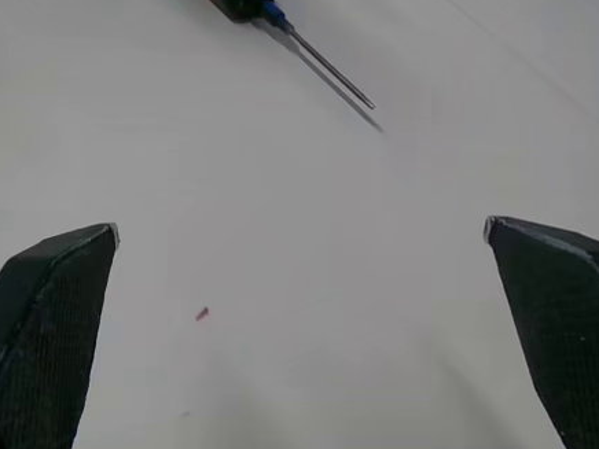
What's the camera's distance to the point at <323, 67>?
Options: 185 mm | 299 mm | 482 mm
299 mm

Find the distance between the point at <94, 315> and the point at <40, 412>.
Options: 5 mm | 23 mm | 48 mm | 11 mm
23 mm

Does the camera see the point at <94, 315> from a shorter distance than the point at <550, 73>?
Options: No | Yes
Yes

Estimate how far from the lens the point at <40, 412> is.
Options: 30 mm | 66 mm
66 mm

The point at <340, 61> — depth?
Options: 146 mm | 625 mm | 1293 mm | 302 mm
302 mm

